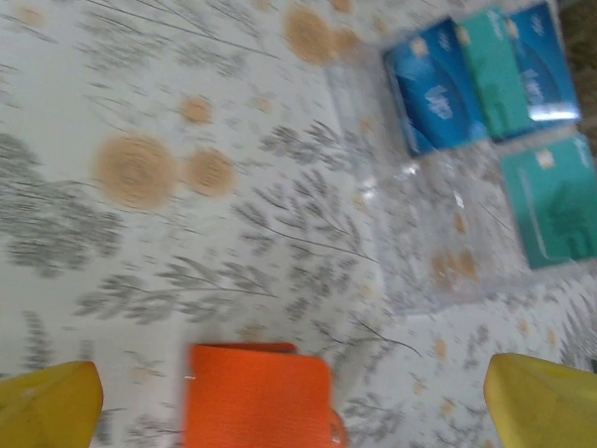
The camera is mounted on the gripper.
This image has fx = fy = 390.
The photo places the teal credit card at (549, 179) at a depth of 27cm.
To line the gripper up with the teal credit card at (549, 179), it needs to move 18cm right.
